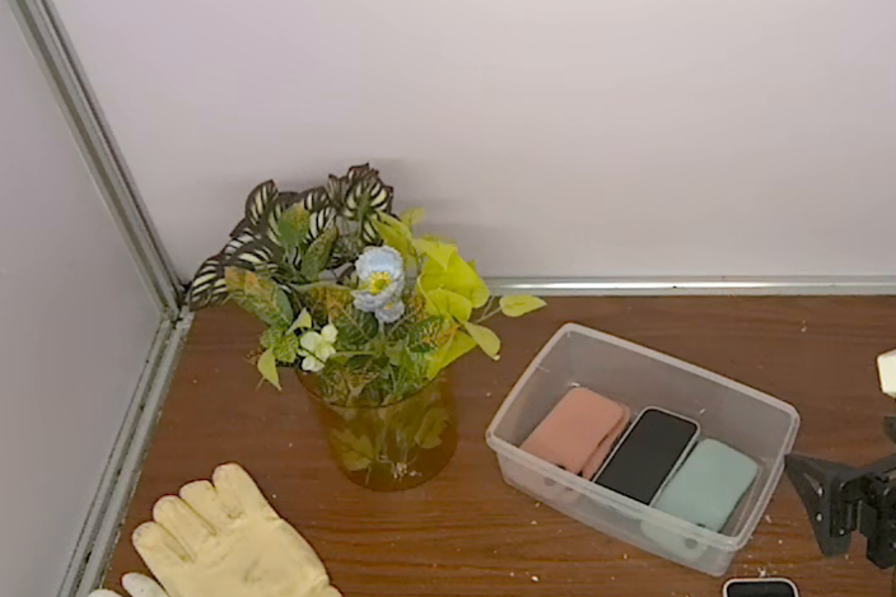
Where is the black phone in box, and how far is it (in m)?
(643, 463), 1.046 m
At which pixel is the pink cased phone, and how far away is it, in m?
(579, 433), 1.066 m
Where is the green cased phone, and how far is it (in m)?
(710, 472), 1.036 m
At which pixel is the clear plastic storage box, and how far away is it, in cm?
(662, 456), 104.8 cm
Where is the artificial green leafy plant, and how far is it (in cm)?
(360, 302), 87.0 cm
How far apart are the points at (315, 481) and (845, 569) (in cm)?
58.9
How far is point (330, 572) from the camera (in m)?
0.971
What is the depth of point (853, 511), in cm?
59.8
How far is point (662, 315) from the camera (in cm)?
121.5
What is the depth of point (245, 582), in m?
0.959
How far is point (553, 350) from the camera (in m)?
1.059
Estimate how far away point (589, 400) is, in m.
1.098
